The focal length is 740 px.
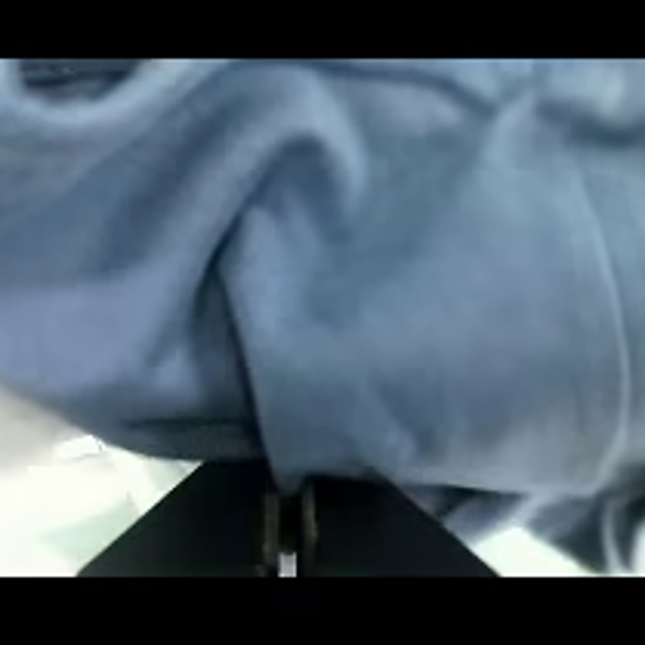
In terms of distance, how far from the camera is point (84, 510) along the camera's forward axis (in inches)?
6.20

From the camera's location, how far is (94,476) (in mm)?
155

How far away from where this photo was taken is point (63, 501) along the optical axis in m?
0.154

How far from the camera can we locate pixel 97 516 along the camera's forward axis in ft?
0.524

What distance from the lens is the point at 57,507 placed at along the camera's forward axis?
154 mm

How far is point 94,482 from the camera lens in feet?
0.512

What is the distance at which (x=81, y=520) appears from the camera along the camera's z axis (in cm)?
15.8

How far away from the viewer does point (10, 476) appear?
0.474 ft

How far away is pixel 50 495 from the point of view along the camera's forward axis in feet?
0.497
